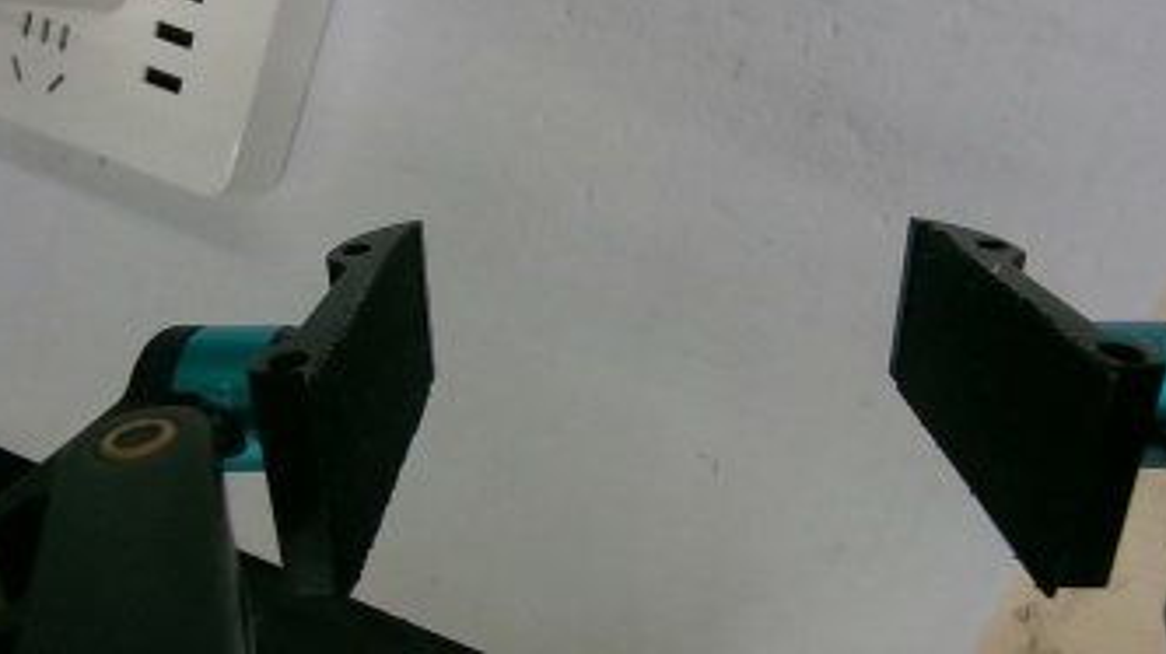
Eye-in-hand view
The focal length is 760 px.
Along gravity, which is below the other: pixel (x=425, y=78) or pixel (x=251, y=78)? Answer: pixel (x=425, y=78)
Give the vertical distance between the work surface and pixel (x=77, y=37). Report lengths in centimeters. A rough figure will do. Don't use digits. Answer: three centimetres
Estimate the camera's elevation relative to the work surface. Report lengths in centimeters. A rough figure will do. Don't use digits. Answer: twenty-four centimetres
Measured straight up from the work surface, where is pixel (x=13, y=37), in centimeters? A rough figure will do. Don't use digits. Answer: three centimetres
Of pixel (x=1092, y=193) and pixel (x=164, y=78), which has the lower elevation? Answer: pixel (x=1092, y=193)
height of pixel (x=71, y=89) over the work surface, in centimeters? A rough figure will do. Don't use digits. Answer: three centimetres
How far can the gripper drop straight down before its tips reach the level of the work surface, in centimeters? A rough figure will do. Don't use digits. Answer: thirteen centimetres
